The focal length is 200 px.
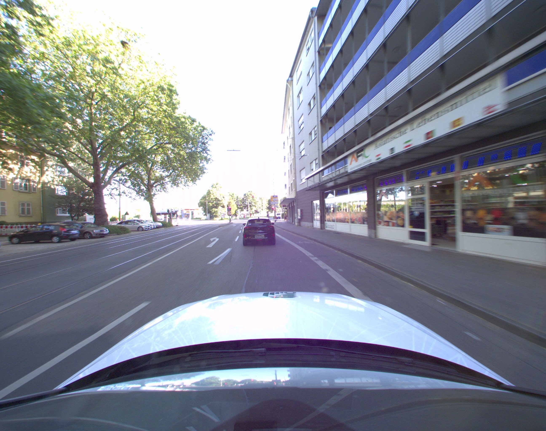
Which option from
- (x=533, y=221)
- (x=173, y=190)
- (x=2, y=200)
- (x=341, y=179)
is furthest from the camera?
(x=173, y=190)

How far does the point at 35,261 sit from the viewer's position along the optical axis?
314 inches

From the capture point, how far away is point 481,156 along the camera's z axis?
6.63 metres

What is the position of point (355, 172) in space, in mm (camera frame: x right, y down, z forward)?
(3669, -1938, 9590)

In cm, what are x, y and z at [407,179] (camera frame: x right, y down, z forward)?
(585, -154, 913)

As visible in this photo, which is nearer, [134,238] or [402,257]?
[402,257]

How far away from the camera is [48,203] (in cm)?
2765

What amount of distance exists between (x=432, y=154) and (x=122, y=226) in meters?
27.9

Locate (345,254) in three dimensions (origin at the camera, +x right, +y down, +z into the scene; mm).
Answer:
(2629, 1504, 7773)

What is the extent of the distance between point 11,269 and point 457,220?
47.0 feet

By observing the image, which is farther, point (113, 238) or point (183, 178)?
point (183, 178)

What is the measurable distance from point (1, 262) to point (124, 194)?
30061mm

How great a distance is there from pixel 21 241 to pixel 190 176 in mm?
24055

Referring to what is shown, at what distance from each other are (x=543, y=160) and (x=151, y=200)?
37.9 meters

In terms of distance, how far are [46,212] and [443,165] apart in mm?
42147

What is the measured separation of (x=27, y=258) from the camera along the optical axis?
8.69m

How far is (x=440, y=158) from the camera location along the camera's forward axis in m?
6.73

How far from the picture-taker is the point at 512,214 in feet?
16.5

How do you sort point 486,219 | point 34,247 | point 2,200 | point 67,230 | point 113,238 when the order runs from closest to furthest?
point 486,219 < point 34,247 < point 67,230 < point 113,238 < point 2,200

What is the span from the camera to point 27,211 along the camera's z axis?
25.3 metres

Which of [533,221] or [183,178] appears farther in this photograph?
[183,178]

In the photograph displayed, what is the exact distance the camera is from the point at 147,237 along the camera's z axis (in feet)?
52.5

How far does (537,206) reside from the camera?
457 centimetres
